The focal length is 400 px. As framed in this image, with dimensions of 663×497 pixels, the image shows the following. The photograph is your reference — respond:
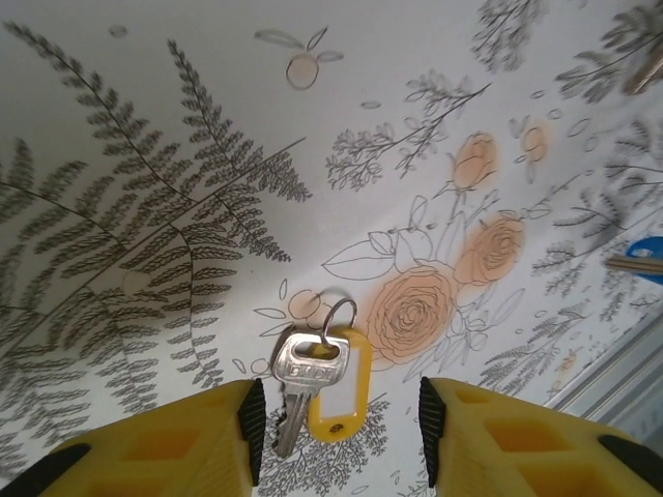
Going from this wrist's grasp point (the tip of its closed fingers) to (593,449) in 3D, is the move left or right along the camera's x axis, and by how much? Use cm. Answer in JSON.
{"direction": "right", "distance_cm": 3.7}

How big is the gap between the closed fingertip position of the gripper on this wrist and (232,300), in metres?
0.043

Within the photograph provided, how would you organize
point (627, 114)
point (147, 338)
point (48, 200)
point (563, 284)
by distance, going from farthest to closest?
point (563, 284) → point (627, 114) → point (147, 338) → point (48, 200)

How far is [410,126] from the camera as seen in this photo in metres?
0.119

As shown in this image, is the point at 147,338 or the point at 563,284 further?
the point at 563,284

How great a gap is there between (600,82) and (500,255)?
0.071m

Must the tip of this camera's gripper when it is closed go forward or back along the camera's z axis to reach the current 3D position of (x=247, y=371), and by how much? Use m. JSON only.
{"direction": "forward", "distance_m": 0.033}

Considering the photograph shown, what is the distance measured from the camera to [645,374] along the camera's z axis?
25.6cm

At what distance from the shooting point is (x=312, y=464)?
0.156 meters

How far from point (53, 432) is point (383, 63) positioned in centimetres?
13.4

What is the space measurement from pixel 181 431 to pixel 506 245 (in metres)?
0.130

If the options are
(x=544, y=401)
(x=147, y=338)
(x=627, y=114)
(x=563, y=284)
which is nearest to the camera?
(x=147, y=338)

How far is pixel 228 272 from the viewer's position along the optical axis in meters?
0.112

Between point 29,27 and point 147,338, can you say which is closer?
point 29,27

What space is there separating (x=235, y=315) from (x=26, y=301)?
5.0 centimetres

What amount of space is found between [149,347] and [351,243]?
6.5 centimetres

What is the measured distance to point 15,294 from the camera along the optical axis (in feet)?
0.302

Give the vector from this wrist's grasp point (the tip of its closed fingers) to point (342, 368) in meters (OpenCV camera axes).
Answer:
(0.001, 0.006, 0.044)

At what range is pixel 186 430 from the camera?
0.071 metres

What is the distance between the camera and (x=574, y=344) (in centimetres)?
20.4

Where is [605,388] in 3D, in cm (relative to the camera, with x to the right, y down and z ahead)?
(16.3, 8.4, 24.0)

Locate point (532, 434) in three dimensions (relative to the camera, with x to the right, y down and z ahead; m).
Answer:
(0.035, 0.032, 0.070)

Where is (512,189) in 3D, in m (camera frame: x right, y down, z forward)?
(0.064, -0.021, 0.146)

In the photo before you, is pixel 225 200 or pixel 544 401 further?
pixel 544 401

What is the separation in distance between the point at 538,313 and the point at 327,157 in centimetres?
12.8

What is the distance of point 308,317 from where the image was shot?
0.129 metres

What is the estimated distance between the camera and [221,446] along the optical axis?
0.210 ft
